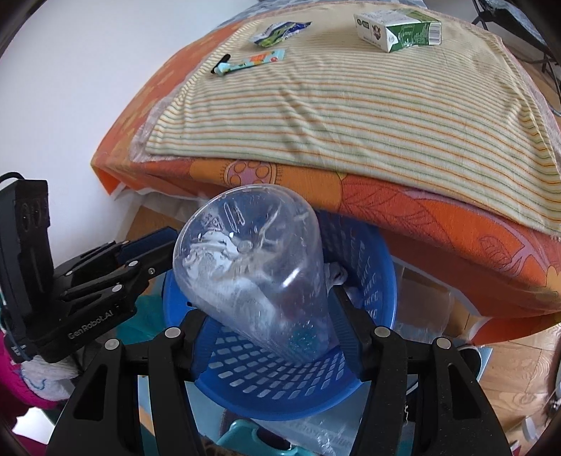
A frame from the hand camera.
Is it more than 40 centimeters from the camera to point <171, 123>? nope
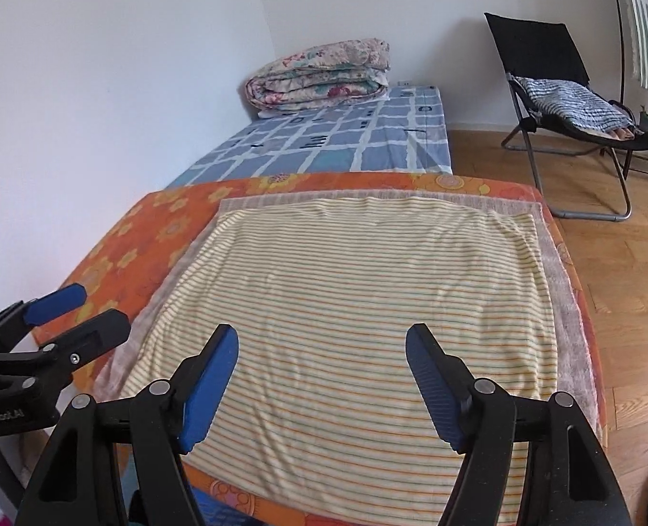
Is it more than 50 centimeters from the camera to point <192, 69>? yep
